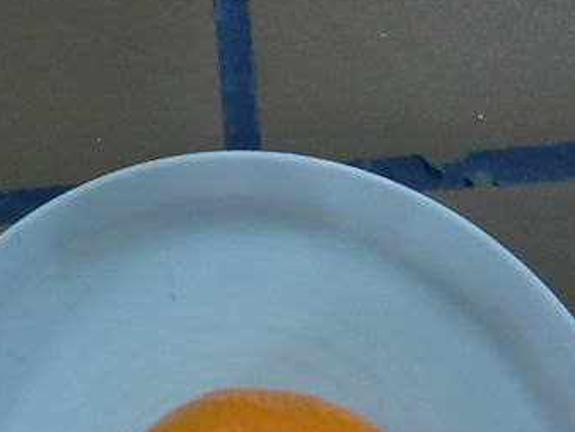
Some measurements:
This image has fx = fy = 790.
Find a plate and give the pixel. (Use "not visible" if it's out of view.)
(11, 352)
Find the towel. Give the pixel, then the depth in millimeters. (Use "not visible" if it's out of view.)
not visible
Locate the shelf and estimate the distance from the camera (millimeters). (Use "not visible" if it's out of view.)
not visible
